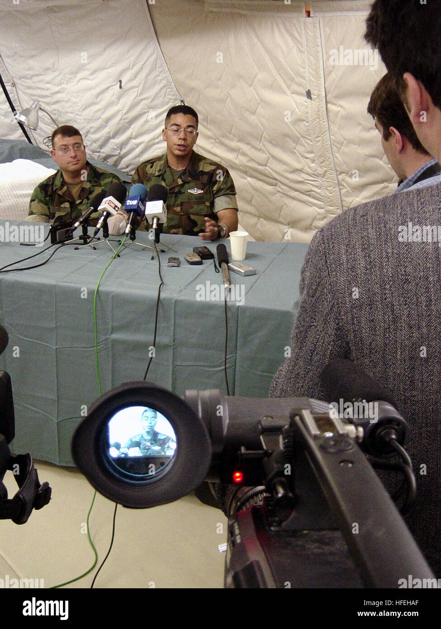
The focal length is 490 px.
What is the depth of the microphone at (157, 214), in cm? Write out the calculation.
Edges: (157, 184), (155, 243)
Real span across the view ≈ 20.6 cm
Span in pixels = √((157 − 155)² + (243 − 184)²) = 59 px
Depth = focal length × real span / span in pixels = 490 × 20.6 / 59 = 171.1 cm
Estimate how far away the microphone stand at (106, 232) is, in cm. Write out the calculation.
Edges: (106, 211), (117, 257)
Real span across the view ≈ 17.4 cm
Span in pixels = √((117 − 106)² + (257 − 211)²) = 47 px
Depth = focal length × real span / span in pixels = 490 × 17.4 / 47 = 181.4 cm
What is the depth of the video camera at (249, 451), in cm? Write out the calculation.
Edges: (75, 467), (415, 492)
Real span across the view ≈ 25.5 cm
Span in pixels = √((415 − 75)² + (492 − 467)²) = 341 px
Depth = focal length × real span / span in pixels = 490 × 25.5 / 341 = 36.6 cm
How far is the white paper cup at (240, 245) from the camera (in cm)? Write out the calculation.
Edges: (238, 230), (238, 261)
Real span across the view ≈ 10.6 cm
Span in pixels = 261 − 230 = 31 px
Depth = focal length × real span / span in pixels = 490 × 10.6 / 31 = 167.5 cm
